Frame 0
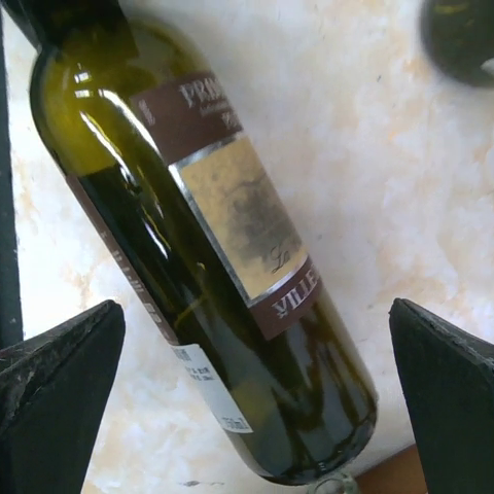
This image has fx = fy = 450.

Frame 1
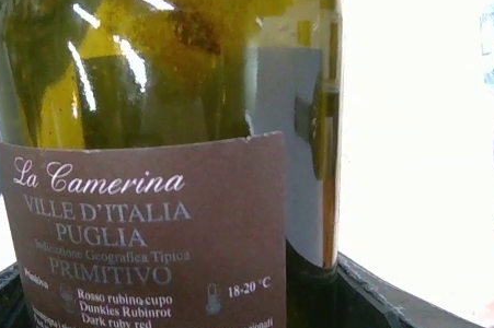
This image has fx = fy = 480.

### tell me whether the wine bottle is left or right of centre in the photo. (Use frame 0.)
left

